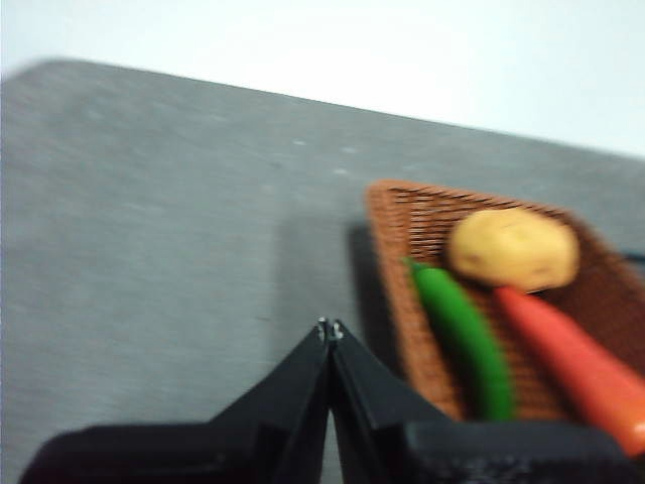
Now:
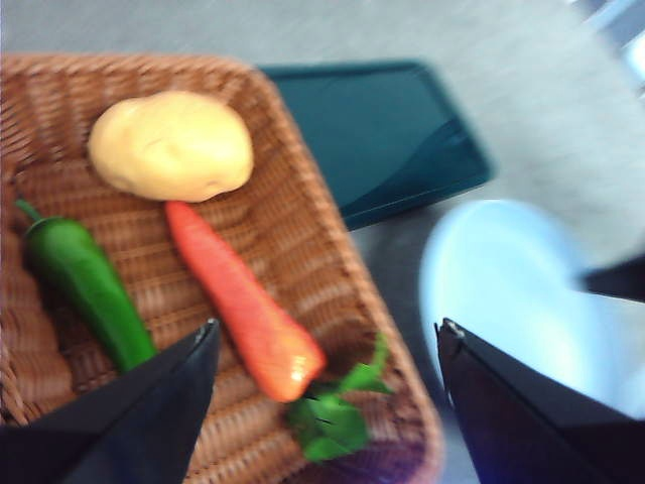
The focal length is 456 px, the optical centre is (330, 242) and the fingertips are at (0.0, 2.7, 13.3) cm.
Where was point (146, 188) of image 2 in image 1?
[489, 267]
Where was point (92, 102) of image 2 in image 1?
[449, 219]
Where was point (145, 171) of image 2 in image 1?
[495, 248]
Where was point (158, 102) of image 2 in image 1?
[505, 211]
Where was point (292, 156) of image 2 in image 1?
[610, 264]
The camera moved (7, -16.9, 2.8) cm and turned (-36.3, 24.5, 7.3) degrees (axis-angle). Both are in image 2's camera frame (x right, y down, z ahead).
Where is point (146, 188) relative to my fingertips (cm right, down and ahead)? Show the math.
Match in image 1: (489, 267)
Lens distortion: small
Corrected for the turn = (489, 267) rotated by (36.3, -24.5, -7.3) degrees = (273, -64)
Parallax in y = -64 − 188 = -252 px
Pixels from centre = -64 − 242 = -306 px
Depth = (focal length × move down − pixels from centre × move ahead) / parallax = (456 × (-16.9) − (-306) × 2.8) / (-252) = (-7706.4 − (-856.8)) / (-252) = -6849.6 / (-252) = 27.2 cm
Right of the camera = (x − centre x) × depth / focal length = (146 − 330) × 27.2 / 456 = -11.0 cm
Down from the camera = (y − centre y) × depth / focal length = (188 − 242) × 27.2 / 456 = -3.2 cm
Offset = (right, down, depth) − fingertips = (-11.0, -3.2, 27.2) − (0.0, 2.7, 13.3) = (-11.0, -5.9, 13.9) cm
Would closing now pinch that exact spot? no
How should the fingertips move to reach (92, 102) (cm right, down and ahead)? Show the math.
Match in image 1: (449, 219)
Lens distortion: small
Corrected for the turn = (449, 219) rotated by (36.3, -24.5, -7.3) degrees = (221, -137)
Parallax in y = -137 − 102 = -239 px
Pixels from centre = -137 − 242 = -379 px
Depth = (focal length × move down − pixels from centre × move ahead) / parallax = (456 × (-16.9) − (-379) × 2.8) / (-239) = (-7706.4 − (-1061.2)) / (-239) = -6645.2 / (-239) = 27.8 cm
Right of the camera = (x − centre x) × depth / focal length = (92 − 330) × 27.8 / 456 = -14.5 cm
Down from the camera = (y − centre y) × depth / focal length = (102 − 242) × 27.8 / 456 = -8.5 cm
Offset = (right, down, depth) − fingertips = (-14.5, -8.5, 27.8) − (0.0, 2.7, 13.3) = (-14.5, -11.2, 14.5) cm
Would closing now pinch that exact spot? no
